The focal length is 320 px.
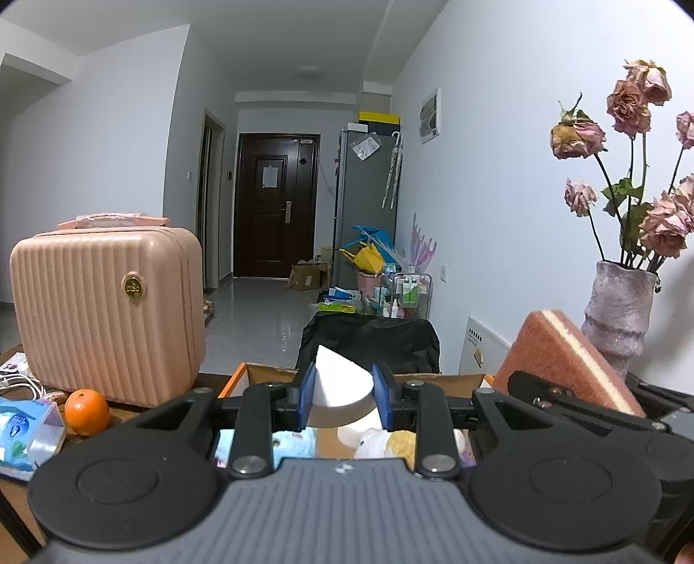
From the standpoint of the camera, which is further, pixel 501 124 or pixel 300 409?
pixel 501 124

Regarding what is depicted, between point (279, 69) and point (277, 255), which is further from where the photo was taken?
point (277, 255)

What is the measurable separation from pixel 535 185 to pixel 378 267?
5.327 ft

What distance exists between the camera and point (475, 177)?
1.410 metres

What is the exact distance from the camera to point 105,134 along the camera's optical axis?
1989 millimetres

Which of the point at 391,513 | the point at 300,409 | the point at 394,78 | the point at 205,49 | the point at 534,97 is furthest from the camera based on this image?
the point at 394,78

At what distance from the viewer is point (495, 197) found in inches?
48.65

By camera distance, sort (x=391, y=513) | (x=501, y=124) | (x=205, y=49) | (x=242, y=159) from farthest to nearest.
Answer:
(x=242, y=159)
(x=205, y=49)
(x=501, y=124)
(x=391, y=513)

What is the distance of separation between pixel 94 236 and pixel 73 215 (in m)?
2.877

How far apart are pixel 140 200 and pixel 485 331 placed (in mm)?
2609

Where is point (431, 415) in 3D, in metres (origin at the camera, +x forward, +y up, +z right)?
(0.082, -0.034, 0.024)

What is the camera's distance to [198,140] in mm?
2819

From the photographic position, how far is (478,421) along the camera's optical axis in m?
0.087

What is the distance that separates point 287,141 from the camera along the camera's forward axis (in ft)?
14.005

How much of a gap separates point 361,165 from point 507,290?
2.036 metres

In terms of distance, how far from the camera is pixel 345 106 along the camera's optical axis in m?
4.027

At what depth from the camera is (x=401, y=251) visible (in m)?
2.700

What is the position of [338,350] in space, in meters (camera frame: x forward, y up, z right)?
(1.186, -0.222, -0.027)

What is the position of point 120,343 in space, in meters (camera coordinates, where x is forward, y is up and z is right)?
(0.324, -0.065, -0.275)

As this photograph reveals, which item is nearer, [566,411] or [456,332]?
[566,411]

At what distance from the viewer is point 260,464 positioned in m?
0.060

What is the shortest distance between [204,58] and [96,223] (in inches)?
126.16

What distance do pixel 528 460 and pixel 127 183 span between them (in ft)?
9.615
